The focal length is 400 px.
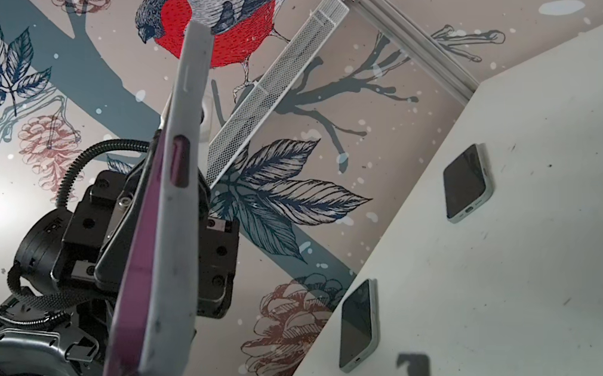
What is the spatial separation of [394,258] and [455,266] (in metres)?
0.160

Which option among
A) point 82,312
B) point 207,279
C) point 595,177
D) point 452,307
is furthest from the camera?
point 452,307

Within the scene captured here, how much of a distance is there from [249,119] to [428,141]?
1.328 ft

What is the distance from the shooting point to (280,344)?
2.681 feet

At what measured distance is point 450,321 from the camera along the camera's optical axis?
48.8 centimetres

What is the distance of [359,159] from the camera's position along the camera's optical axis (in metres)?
0.879

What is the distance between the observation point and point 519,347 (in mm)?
387

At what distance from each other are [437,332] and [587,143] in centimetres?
26.6

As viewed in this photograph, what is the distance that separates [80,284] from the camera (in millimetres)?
222

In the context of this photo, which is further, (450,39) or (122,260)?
(450,39)

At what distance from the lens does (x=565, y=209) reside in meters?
0.445

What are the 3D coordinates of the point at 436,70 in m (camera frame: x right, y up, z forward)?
(0.296, 0.247, 0.904)

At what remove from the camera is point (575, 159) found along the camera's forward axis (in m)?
0.481

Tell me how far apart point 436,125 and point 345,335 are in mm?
492

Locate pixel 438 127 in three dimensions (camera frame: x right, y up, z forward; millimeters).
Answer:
(302, 128, 914)

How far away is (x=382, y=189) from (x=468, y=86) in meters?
0.287

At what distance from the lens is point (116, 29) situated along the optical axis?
0.777 metres

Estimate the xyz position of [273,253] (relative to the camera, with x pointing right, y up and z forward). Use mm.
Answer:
(-59, -124, 828)

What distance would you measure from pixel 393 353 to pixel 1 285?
0.686 m

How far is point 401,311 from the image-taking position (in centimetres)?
58.2

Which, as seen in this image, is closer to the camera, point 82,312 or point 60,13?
point 82,312

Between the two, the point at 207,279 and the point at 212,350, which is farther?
the point at 212,350

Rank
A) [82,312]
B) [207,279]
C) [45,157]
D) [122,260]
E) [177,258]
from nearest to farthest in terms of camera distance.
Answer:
[177,258]
[122,260]
[207,279]
[82,312]
[45,157]
